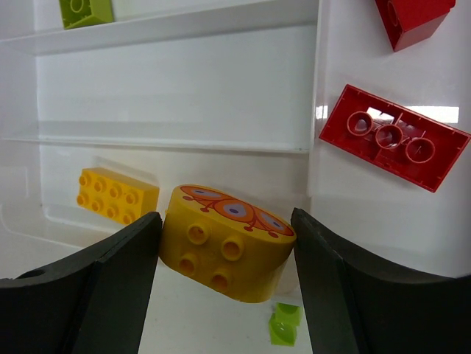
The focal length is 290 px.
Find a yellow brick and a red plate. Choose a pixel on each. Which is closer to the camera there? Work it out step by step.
Yellow brick: pixel (116, 195), depth ≈ 21.5 cm
Red plate: pixel (394, 136), depth ≈ 15.0 cm
Comparison: 15.0 < 21.5
Closer: red plate
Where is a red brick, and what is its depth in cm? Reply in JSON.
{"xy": [412, 18], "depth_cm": 13.3}
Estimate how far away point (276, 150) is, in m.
0.187
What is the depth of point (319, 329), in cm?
10.0
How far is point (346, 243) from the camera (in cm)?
9.8
